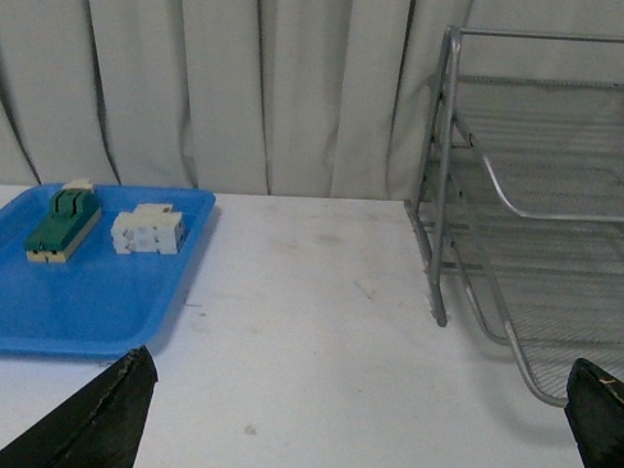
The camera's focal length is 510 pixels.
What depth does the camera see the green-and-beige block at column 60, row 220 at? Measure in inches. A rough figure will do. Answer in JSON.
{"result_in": 24}
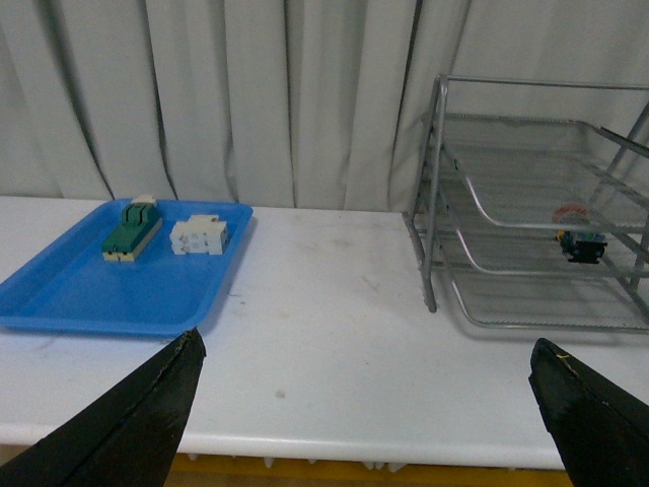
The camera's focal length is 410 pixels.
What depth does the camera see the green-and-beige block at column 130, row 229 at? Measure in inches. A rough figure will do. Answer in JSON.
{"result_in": 24}
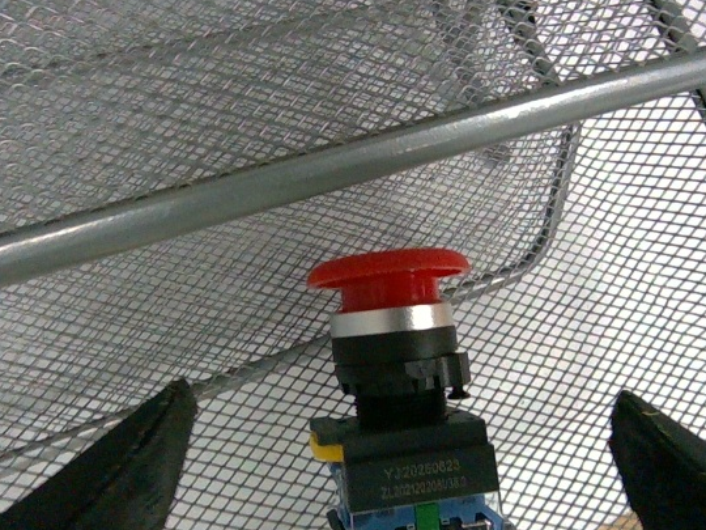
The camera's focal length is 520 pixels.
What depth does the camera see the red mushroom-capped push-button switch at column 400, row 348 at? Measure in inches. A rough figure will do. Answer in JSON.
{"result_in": 4}
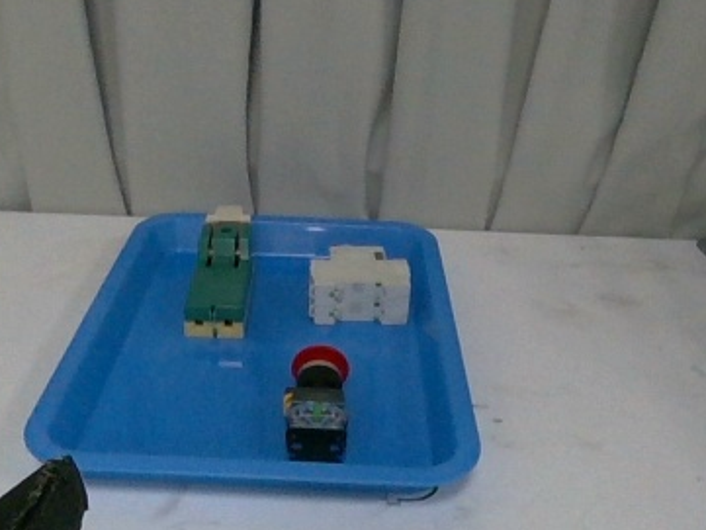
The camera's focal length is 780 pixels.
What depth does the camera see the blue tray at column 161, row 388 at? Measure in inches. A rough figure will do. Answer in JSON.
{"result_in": 21}
